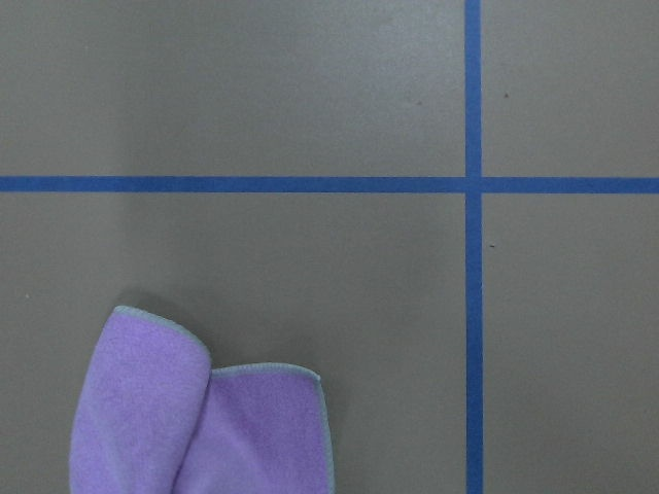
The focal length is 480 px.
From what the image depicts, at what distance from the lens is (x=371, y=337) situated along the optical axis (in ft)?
0.965

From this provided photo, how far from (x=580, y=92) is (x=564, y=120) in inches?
0.83

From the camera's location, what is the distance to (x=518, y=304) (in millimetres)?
293

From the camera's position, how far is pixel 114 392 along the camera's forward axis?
242 millimetres

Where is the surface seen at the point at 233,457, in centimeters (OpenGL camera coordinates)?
(-5.5, -12.0, -26.9)

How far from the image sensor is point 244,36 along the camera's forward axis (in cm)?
30.5

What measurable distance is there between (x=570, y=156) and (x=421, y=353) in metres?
0.154

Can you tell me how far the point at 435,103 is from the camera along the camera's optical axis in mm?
301

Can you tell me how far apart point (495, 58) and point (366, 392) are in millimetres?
225

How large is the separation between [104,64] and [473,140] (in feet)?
0.788

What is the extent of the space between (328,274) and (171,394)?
0.113m

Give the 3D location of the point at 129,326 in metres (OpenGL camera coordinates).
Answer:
(-0.114, -0.046, -0.268)

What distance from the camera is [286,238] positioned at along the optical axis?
298 mm

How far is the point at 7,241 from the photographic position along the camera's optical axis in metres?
0.301

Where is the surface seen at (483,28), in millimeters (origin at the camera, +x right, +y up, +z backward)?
(97, 138, -303)

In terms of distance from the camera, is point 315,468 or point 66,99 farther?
point 66,99

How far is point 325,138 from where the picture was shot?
301 millimetres

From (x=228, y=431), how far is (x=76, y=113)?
0.221 meters

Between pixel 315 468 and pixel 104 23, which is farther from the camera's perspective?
pixel 104 23

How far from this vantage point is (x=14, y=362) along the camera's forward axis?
298mm
